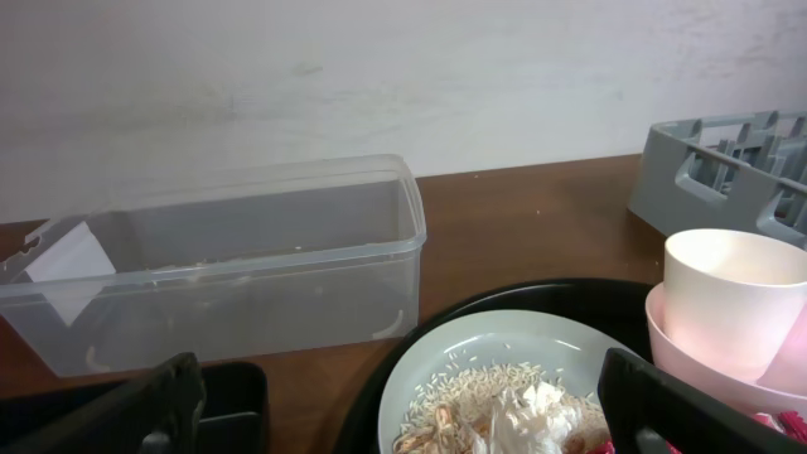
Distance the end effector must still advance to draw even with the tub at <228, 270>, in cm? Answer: Around 16.1cm
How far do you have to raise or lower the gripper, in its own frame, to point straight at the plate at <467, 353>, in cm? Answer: 14.8cm down
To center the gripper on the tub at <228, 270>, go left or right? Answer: Left
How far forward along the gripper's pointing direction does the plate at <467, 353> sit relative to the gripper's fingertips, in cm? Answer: Around 16.5cm
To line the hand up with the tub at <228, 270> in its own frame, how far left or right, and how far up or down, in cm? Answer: 11.7cm to the left, 7.3cm down
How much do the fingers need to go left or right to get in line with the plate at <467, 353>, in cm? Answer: 4.7cm to the right
